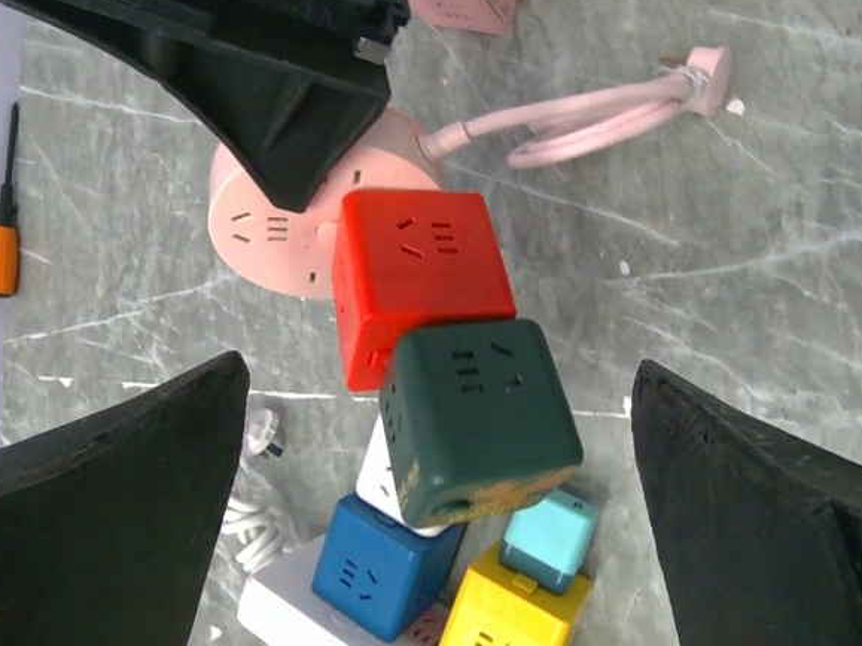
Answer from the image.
1. In the camera view, does sliding the teal cube seen at (548, 535) toward the blue cube seen at (371, 576) mean moving it right or left?
left
2. Does the teal cube seen at (548, 535) fail to be farther from the camera than the dark green cube seen at (480, 416)?
no
3. An arrow in the image starts at the teal cube seen at (548, 535) and ends at the blue cube seen at (371, 576). Ignoring vertical movement, which way does it point, left or right?
left
4. If someone denied that the dark green cube seen at (480, 416) is farther from the camera than the blue cube seen at (371, 576), would they be right or wrong?
right
